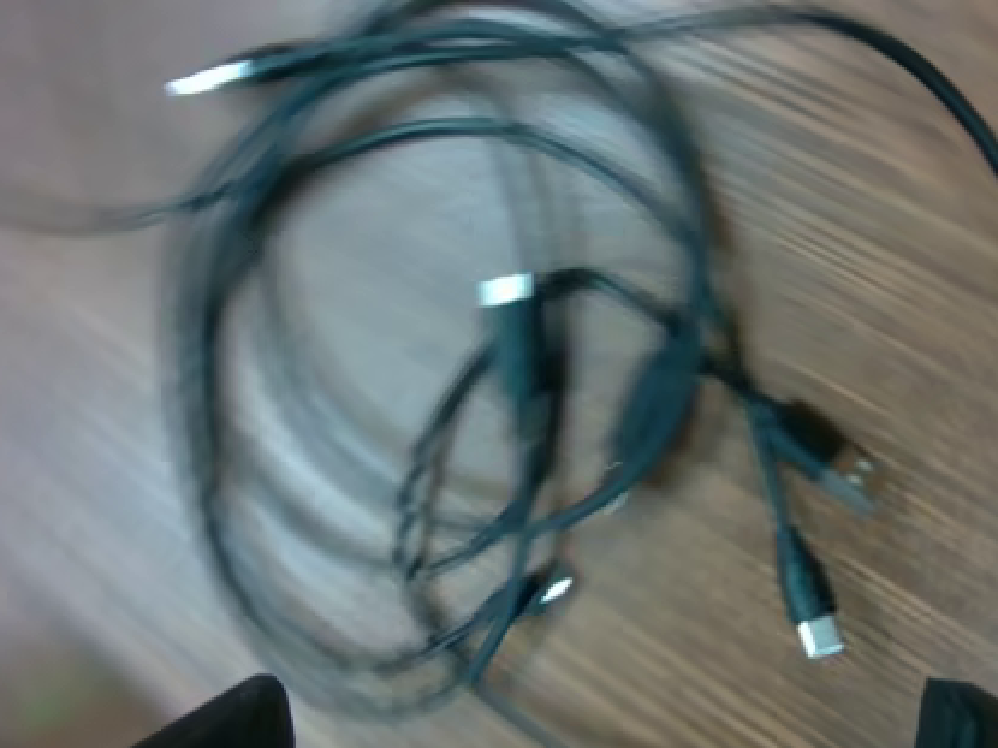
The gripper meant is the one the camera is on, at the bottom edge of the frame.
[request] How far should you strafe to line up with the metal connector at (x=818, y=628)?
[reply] right by 5 cm
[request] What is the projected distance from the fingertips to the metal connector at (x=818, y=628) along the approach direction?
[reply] 8 cm
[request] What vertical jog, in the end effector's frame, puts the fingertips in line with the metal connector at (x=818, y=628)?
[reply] down by 5 cm
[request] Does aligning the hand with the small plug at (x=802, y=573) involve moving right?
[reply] yes
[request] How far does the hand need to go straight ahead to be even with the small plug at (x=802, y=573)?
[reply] 8 cm
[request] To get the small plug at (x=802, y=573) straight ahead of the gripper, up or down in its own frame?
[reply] down
